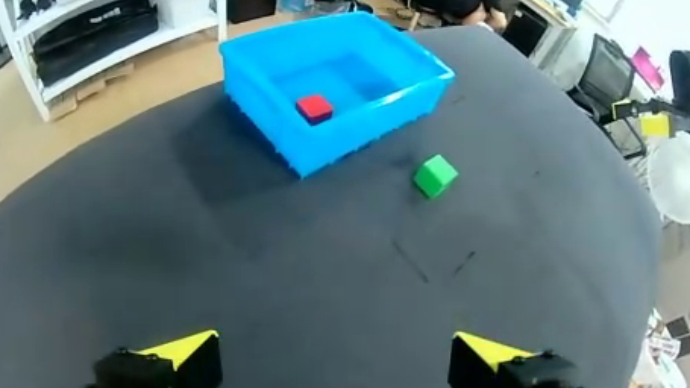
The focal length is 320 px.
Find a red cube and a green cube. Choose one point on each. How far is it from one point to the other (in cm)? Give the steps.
Red cube: pixel (314, 108), depth ≈ 31.3 cm
Green cube: pixel (435, 175), depth ≈ 30.8 cm
Difference across the image ≈ 14.1 cm
Depth difference = 31.3 - 30.8 = 0.5 cm
Straight-line distance = sqrt(difference across the image^2 + depth difference^2) = sqrt(14.1^2 + 0.5^2) = 14.1 cm
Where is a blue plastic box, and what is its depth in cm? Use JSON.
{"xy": [378, 78], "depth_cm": 41.1}
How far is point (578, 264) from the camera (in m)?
0.329
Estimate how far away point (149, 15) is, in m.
1.190
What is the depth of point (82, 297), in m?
0.206
